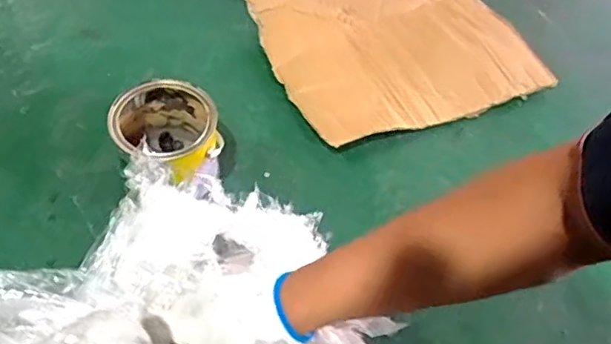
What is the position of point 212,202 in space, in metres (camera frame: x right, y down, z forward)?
(-0.098, 0.032, 0.616)

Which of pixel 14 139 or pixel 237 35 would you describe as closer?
pixel 14 139

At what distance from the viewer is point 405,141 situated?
1079mm

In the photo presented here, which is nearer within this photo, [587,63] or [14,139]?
[14,139]

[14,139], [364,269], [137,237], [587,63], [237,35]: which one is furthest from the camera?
[587,63]

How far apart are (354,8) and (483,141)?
39.6 cm

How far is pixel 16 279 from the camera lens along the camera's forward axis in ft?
1.742

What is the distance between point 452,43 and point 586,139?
885 mm

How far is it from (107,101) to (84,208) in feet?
0.679

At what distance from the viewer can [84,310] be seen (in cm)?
52.5

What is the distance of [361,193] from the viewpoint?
3.339 ft

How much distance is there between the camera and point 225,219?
0.608 m

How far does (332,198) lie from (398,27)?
420 mm

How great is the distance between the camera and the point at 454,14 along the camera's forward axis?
4.220 feet

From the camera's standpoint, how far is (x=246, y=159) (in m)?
1.006

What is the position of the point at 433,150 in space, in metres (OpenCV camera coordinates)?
(0.239, -0.041, 1.089)

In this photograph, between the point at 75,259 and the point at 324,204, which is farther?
the point at 324,204

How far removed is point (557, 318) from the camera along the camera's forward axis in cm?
91.9

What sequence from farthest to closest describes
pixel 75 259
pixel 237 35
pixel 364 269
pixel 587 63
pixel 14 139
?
pixel 587 63, pixel 237 35, pixel 14 139, pixel 75 259, pixel 364 269

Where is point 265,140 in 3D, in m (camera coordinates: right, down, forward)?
(-0.070, -0.056, 1.034)

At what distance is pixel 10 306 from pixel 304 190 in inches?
23.17

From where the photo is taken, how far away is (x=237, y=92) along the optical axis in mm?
1094

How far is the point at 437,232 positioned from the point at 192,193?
0.904 feet
